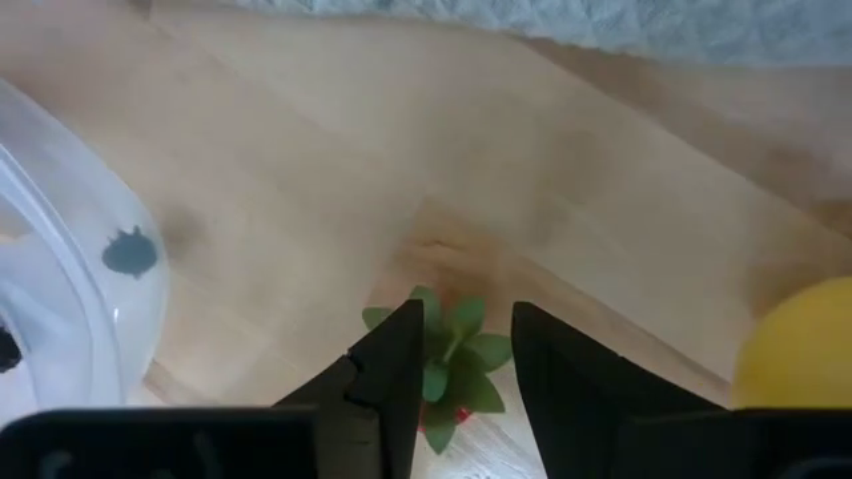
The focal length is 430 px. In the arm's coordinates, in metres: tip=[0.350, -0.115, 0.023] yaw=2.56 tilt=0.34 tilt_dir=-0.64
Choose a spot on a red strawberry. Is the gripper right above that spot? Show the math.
Red strawberry: pixel (447, 366)
Spot straight below the gripper: (484, 292)
Gap right in the picture: about -0.006 m
Gap up in the picture: about -0.013 m
Picture right, in the arm's axes = (cos(yaw), sin(yaw)) = (cos(2.56), sin(2.56)) = (-0.836, 0.549)
Picture up, in the arm's axes = (-sin(yaw), cos(yaw)) = (-0.549, -0.836)
Move = gap right * picture right + gap up * picture up = -0.006 * (-0.836, 0.549) + (-0.013) * (-0.549, -0.836) = (0.012, 0.008) m
New position = tip + move = (0.350, -0.115) + (0.012, 0.008) = (0.362, -0.107) m
Length of the move = sqrt(0.012^2 + 0.008^2) = 0.014 m
Lined up (within 0.02 m)? 0.014 < 0.02, so yes
